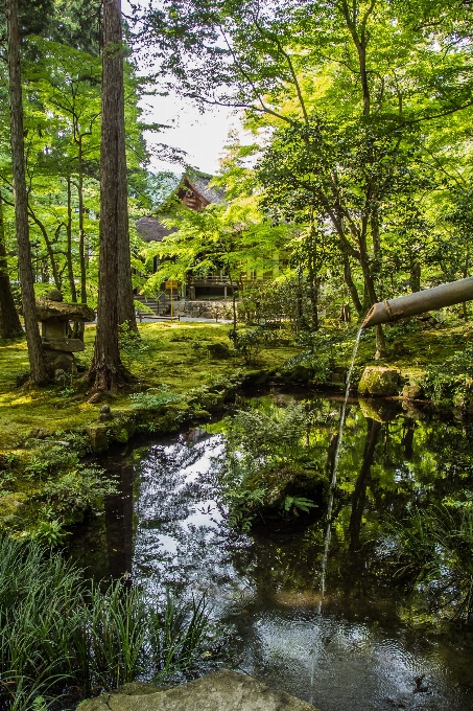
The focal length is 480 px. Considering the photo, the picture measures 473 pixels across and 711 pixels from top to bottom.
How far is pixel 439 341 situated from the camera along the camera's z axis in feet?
39.4

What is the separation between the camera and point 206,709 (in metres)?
2.10

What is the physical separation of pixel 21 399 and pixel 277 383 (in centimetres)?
600

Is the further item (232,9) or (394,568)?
(232,9)

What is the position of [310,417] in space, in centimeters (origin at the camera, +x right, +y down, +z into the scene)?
(136, 114, 877)

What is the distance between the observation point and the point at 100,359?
852 cm

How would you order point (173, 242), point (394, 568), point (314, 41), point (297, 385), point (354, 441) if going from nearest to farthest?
point (394, 568), point (354, 441), point (314, 41), point (297, 385), point (173, 242)

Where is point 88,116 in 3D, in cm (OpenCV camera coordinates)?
(-321, -517, 1034)

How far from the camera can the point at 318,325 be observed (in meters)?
16.8

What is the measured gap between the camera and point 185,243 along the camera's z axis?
15.2 metres

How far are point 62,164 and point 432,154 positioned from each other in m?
8.88

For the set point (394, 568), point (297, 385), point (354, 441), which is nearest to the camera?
point (394, 568)

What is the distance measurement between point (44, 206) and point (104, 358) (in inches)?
294

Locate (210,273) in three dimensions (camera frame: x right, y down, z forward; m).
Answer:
(-1.53, -4.80, 27.95)

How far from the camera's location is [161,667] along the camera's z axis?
2.98 m

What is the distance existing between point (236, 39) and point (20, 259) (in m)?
6.28

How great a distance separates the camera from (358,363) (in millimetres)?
11508

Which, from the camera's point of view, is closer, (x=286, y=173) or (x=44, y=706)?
(x=44, y=706)

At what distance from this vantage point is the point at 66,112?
33.9 ft

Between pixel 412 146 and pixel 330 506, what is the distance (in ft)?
25.0

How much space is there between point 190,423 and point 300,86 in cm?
861

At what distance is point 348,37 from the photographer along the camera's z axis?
10.1 meters

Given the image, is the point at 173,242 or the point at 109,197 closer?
the point at 109,197
